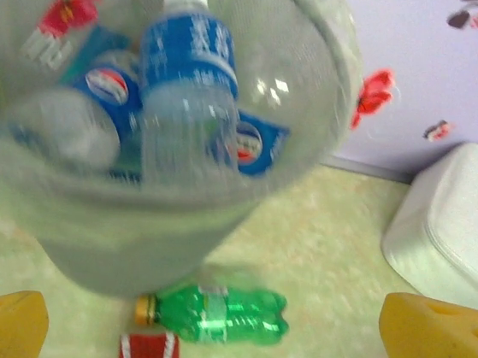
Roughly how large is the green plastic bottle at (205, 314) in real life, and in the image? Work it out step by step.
True size: about 15.6 cm
Edges: (136, 310), (283, 319)
Size in the image = sqrt((283 - 136)^2 + (319 - 310)^2) = 147 px
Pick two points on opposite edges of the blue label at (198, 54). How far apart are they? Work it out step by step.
True size: about 5.8 cm
Edges: (141, 53), (233, 55)
Size in the image = sqrt((233 - 141)^2 + (55 - 53)^2) = 92 px
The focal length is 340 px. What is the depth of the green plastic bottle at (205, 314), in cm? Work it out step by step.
Depth = focal length * true size / size in the image = 340 * 15.6 / 147 = 36.1 cm
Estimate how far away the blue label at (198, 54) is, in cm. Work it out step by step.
Depth = focal length * true size / size in the image = 340 * 5.8 / 92 = 21.4 cm
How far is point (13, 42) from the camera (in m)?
0.255
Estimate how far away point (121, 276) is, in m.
0.314
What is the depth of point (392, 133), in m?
0.550
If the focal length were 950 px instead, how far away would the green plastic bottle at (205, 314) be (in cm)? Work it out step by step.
Depth = focal length * true size / size in the image = 950 * 15.6 / 147 = 100.8 cm
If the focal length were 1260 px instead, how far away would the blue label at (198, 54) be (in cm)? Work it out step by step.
Depth = focal length * true size / size in the image = 1260 * 5.8 / 92 = 79.4 cm
